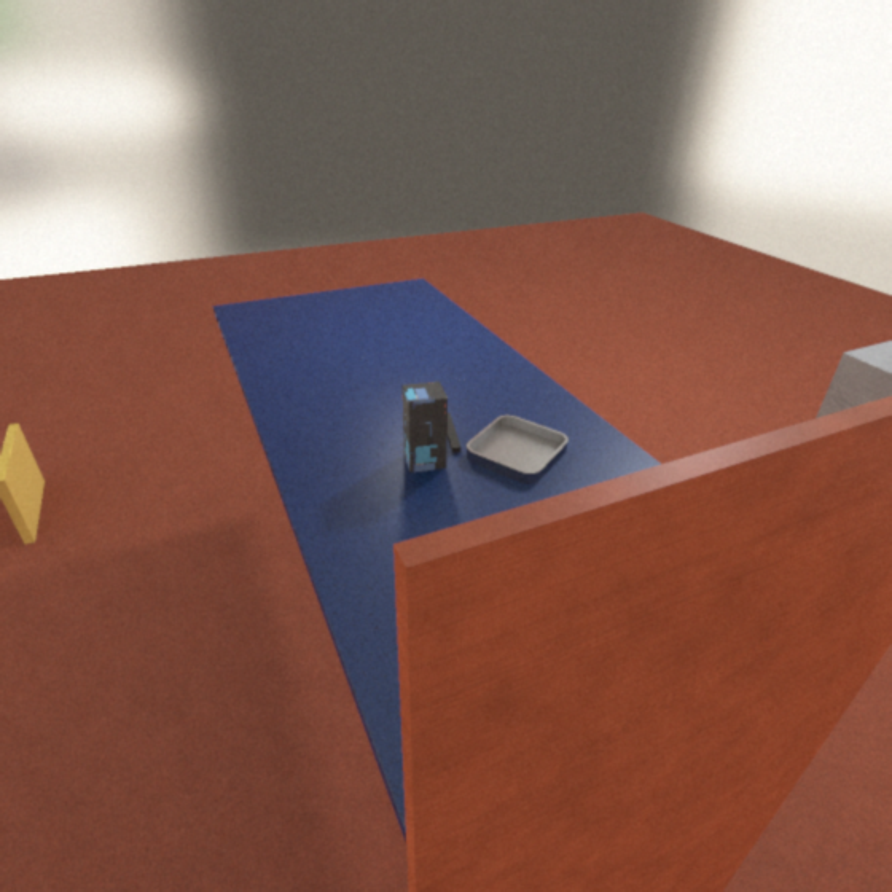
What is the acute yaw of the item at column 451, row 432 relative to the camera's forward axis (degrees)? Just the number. 10
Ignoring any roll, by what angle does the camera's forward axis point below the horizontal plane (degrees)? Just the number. 34
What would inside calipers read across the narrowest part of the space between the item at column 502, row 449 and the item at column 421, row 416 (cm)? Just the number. 4.6
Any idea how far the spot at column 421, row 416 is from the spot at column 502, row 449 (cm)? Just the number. 20.7
